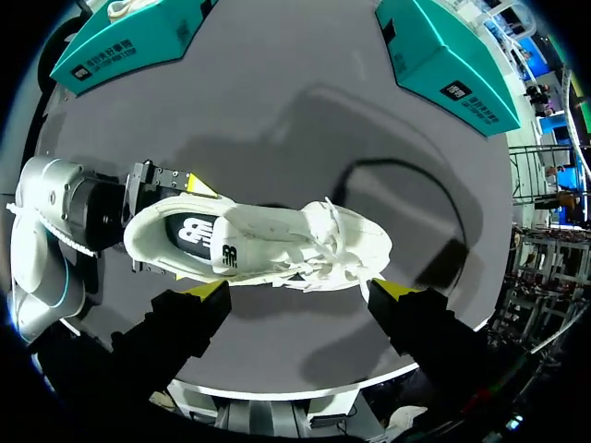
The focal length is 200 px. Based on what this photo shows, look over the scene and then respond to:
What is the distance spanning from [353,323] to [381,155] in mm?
274

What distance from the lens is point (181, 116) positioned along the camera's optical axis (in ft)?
0.74

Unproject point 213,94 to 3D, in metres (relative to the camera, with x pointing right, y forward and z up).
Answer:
(-0.128, 0.232, 0.176)

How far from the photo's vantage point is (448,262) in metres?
0.31

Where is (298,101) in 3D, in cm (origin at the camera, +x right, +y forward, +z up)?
(-0.2, 25.3, 16.3)

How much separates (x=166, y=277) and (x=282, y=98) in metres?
0.31

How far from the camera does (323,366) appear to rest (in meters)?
0.27

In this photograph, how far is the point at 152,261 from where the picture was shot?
0.433 ft

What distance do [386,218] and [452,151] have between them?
23.3cm

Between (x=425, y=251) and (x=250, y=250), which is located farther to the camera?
(x=425, y=251)

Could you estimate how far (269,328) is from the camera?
10.02 inches

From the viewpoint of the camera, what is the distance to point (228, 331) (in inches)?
9.63

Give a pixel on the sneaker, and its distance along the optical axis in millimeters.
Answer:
[267,242], 171 millimeters

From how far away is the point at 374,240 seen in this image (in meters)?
0.22

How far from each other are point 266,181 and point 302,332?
9.15 inches

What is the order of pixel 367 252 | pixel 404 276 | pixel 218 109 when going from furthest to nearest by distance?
pixel 404 276 → pixel 218 109 → pixel 367 252

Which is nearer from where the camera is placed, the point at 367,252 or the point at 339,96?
the point at 367,252

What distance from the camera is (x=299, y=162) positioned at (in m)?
0.26
